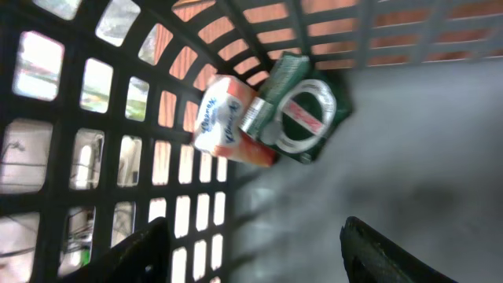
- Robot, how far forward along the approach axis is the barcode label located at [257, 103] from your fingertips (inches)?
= 3.8
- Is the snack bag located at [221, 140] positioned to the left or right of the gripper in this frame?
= left
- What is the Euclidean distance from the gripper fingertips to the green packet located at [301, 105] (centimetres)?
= 10.7
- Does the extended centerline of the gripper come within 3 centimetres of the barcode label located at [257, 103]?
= yes
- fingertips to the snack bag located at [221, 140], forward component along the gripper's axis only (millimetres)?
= 80
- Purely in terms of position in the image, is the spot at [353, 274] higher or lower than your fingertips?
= lower
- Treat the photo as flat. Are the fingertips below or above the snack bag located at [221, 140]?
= below
